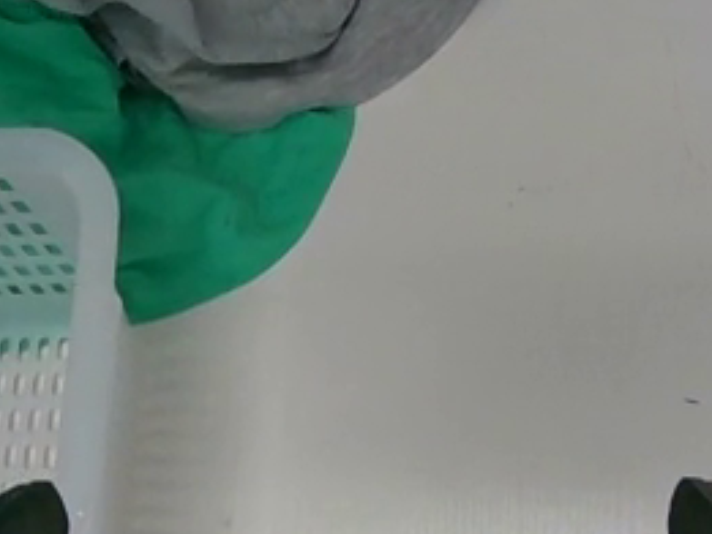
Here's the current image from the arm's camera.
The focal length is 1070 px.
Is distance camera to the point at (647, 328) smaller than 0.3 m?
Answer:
no
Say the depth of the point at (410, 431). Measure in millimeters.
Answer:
419 mm
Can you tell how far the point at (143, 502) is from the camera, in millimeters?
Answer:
432 mm
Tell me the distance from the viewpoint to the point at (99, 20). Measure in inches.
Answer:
17.7 in
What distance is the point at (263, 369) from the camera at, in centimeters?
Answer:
44.2 cm
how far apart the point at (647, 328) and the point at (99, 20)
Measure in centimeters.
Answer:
25.4 cm
